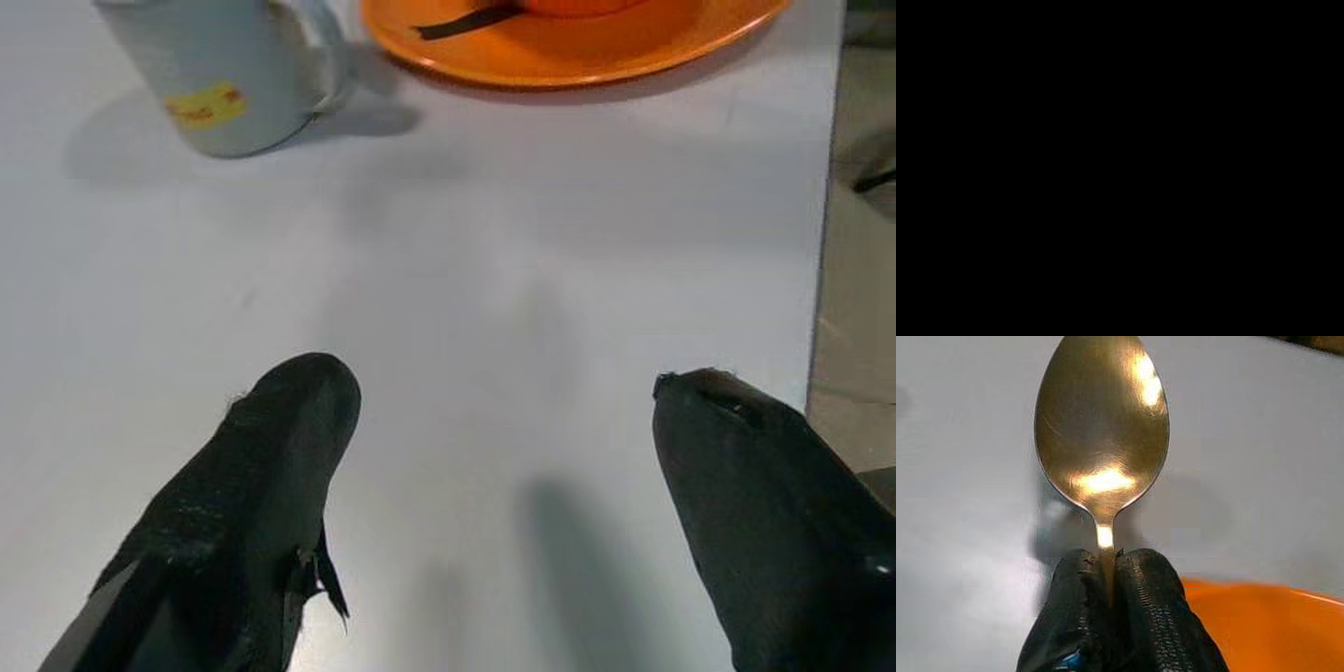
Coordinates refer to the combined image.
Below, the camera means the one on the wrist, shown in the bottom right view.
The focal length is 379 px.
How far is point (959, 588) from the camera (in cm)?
26.2
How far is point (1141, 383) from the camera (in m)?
0.121
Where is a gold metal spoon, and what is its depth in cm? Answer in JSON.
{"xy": [1103, 423], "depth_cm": 12.3}
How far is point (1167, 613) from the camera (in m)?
0.069
